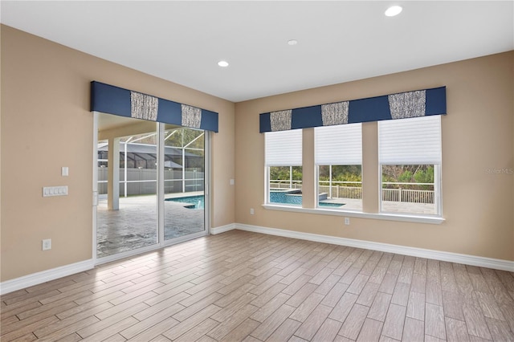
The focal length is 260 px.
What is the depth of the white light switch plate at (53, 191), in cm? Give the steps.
Edge pixels: (42, 192), (68, 190)
Physical size ~ 32.4 cm
Size in pixels = sqrt((68 - 42)**2 + (192 - 190)**2) = 26 px
Depth = focal length * physical size / size in pixels = 260 * 32.4 / 26 = 324.0 cm
